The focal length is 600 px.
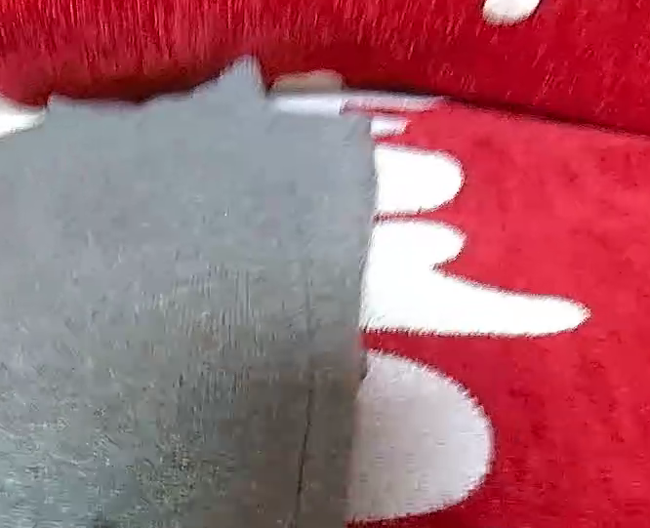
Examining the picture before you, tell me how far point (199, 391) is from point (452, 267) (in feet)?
0.344

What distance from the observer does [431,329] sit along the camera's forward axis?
0.190m

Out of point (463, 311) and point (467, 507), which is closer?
point (467, 507)

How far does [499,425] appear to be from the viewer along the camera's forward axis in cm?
16.1

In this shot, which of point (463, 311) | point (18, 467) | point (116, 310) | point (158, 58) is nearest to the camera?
point (18, 467)

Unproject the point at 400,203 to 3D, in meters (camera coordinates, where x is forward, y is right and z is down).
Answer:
(0.247, 0.031, -0.025)

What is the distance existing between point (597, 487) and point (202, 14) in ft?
0.865

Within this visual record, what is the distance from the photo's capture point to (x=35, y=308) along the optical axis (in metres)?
0.180

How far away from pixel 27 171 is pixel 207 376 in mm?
174

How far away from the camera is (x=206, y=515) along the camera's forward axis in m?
0.127

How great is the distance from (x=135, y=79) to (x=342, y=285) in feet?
0.651

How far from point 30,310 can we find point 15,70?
0.197 meters

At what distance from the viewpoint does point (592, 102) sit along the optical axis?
30.5cm

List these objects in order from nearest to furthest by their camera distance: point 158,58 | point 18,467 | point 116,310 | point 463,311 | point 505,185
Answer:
1. point 18,467
2. point 116,310
3. point 463,311
4. point 505,185
5. point 158,58

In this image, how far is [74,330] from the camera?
0.560 ft

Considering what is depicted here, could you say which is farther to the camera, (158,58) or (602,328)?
(158,58)

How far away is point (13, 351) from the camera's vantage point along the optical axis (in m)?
0.164

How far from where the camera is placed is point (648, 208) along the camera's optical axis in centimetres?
25.4

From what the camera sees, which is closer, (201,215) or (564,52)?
(201,215)

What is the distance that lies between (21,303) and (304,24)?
18.9cm

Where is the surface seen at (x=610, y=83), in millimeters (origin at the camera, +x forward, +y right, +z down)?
(295, 156, -105)

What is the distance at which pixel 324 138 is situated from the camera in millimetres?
252

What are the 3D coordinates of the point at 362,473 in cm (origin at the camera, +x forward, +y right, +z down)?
(14.9, 1.0, 5.4)
